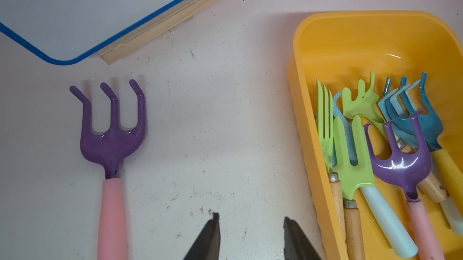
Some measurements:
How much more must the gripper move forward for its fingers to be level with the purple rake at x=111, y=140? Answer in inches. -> The forward distance from the fingertips along the approach axis to the purple rake at x=111, y=140 is 5.0 in.
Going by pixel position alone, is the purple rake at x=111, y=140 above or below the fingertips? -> In the shot, the purple rake at x=111, y=140 is above the fingertips.
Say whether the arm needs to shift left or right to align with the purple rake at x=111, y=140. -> To reach the purple rake at x=111, y=140, the hand has to go left.
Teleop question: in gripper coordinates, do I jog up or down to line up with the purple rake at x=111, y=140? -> In the tool frame, the vertical direction toward the purple rake at x=111, y=140 is down.
